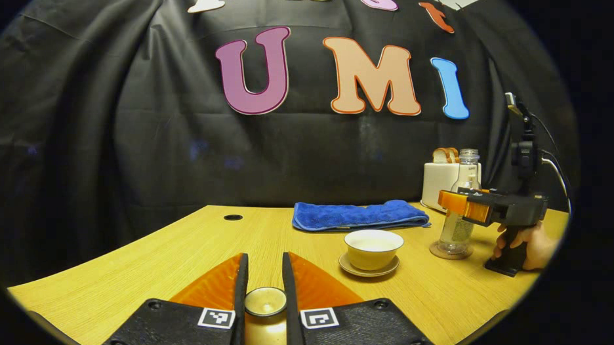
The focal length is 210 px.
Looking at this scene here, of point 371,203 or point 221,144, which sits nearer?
point 221,144

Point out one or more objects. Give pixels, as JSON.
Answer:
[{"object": "teacup lid", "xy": [266, 302]}]

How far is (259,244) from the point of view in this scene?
368 millimetres

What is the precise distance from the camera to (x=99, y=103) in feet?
1.128

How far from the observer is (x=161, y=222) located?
0.563 m

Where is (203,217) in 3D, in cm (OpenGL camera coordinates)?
(-28.4, -14.7, -52.0)

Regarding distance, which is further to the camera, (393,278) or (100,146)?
(100,146)

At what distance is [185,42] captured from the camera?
1.810ft

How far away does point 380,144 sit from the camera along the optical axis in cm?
64.2

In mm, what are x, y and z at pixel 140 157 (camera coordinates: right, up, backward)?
(-502, 47, -492)

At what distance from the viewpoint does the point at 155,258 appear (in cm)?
24.5

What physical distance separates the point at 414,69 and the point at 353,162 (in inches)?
17.95

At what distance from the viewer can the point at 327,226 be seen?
17.58 inches

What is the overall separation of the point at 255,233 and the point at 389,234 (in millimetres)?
279

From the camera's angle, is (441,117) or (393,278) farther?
(441,117)

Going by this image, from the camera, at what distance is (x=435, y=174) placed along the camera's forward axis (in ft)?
1.857

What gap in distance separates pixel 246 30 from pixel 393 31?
1.845 feet

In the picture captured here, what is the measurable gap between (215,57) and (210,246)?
67.7 cm
